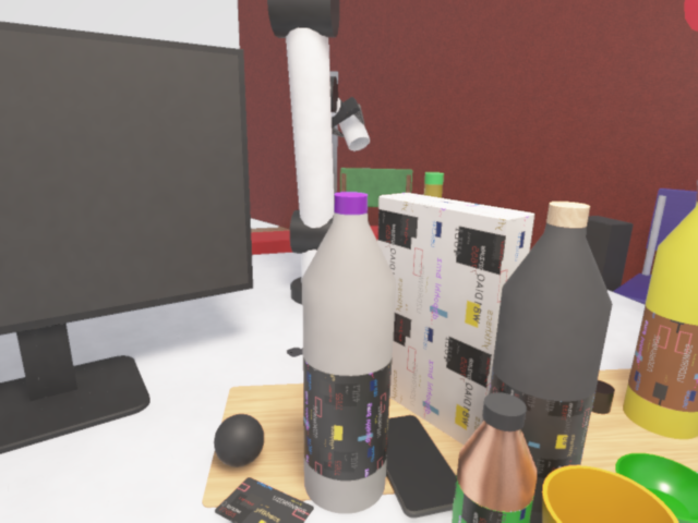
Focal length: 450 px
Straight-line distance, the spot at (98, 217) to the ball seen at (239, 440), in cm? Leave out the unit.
34.1

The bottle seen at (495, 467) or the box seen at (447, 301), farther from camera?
box

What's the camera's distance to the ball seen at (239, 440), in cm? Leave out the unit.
48.4

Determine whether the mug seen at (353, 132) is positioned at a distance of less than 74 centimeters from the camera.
Nope.

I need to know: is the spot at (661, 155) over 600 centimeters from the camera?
Nope.

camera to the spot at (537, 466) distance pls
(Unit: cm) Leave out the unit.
39.4

